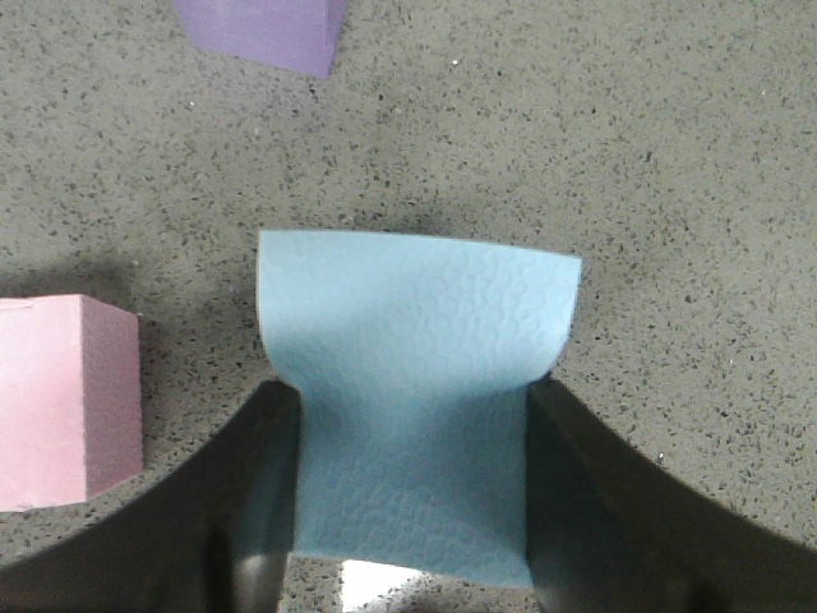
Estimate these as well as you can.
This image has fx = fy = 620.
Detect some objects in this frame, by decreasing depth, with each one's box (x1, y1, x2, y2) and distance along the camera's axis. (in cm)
- purple box: [175, 0, 346, 78]; 24.0 cm
- pink box: [0, 295, 142, 511]; 18.0 cm

